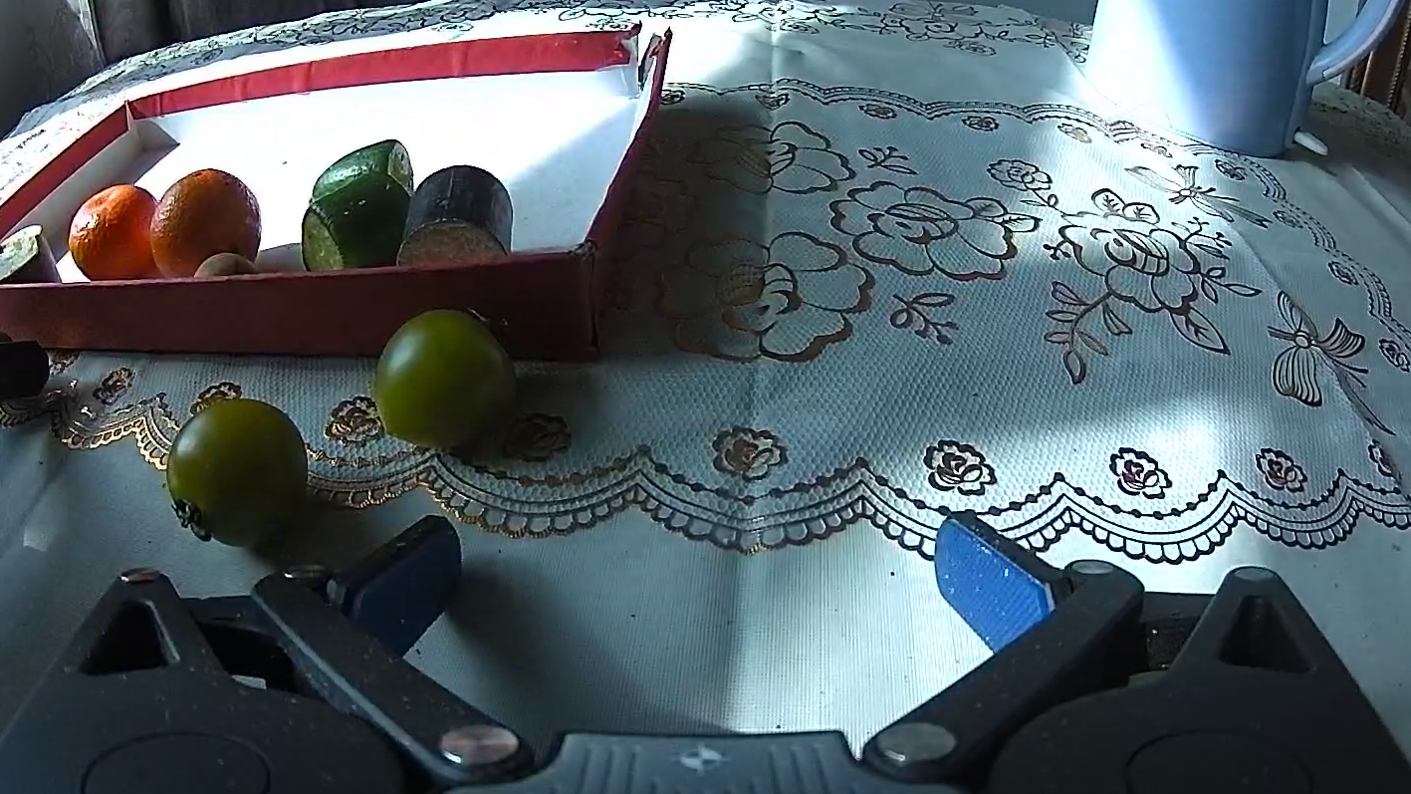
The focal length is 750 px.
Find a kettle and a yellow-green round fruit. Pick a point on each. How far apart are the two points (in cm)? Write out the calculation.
Kettle: pixel (1212, 45), depth ≈ 32.8 cm
Yellow-green round fruit: pixel (443, 378), depth ≈ 16.6 cm
Difference in the image plane ≈ 39.8 cm
Depth difference = 32.8 − 16.6 = 16.2 cm
Straight-line distance = √(difference in the image plane² + depth difference²) = √(39.8² + 16.2²) = 43.0 cm
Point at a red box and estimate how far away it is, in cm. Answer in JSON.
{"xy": [543, 297], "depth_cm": 19.3}
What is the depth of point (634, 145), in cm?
23.7
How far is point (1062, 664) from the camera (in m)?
0.067
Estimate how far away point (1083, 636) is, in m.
0.072
